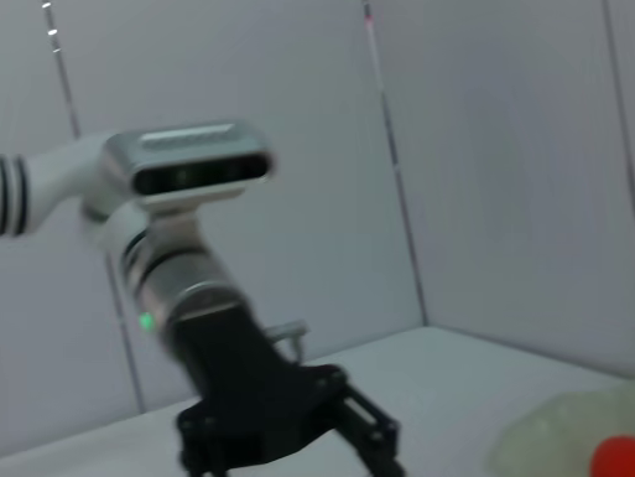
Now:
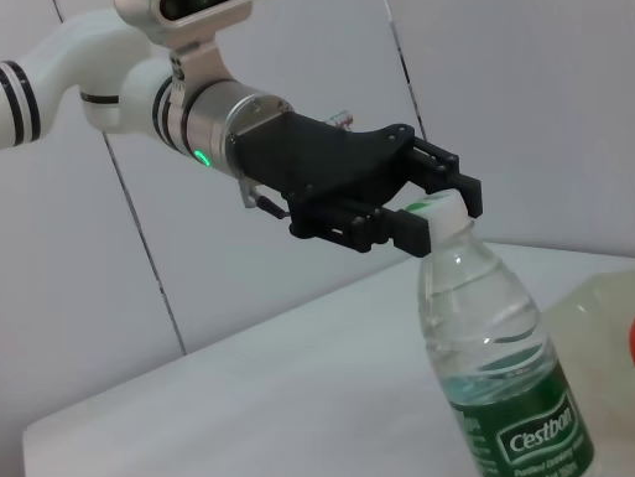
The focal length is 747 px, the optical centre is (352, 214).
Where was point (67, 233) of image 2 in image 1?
[40, 281]
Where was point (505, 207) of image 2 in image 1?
[479, 303]
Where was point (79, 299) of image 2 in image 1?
[43, 349]
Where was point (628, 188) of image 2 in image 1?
[600, 304]
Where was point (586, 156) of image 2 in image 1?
[562, 266]
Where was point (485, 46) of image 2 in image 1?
[476, 146]
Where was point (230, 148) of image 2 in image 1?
moved
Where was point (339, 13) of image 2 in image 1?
[338, 94]
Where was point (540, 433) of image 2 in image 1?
out of view
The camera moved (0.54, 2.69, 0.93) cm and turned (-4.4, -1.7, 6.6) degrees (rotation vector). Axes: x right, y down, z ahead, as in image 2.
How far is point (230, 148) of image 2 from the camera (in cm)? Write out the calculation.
Same point in image 1: it moved, so can't triangulate
Depth: about 42.8 cm
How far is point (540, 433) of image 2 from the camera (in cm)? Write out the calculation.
Same point in image 1: out of view, so can't triangulate
Depth: about 38.5 cm
